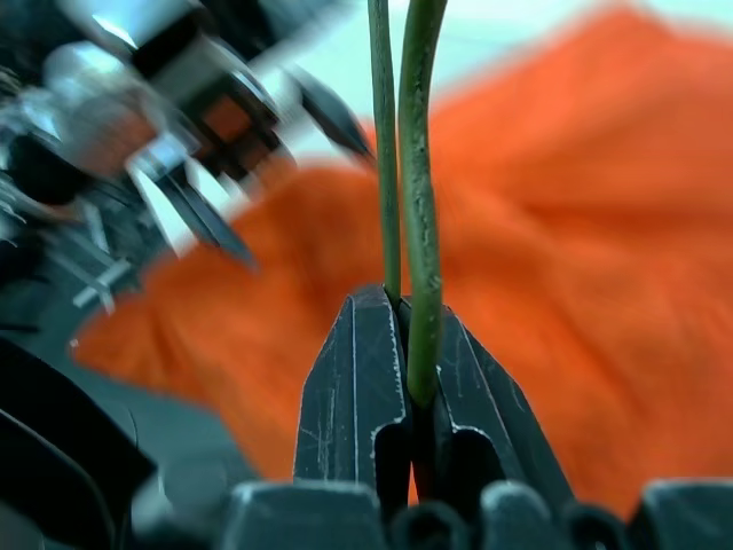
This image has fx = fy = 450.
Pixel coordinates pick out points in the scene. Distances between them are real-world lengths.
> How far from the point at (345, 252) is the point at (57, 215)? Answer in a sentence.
I'd say 21 centimeters.
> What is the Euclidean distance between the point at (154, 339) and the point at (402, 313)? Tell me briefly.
Straight line: 26 centimeters.
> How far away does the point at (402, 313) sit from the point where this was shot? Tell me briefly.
8 centimeters or so.
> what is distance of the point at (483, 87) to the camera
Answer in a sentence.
I'd estimate 34 centimeters.
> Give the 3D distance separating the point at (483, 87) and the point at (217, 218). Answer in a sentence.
They're about 22 centimeters apart.
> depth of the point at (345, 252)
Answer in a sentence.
It's roughly 28 centimeters from the lens.
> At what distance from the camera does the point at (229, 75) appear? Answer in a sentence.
That's 22 centimeters.
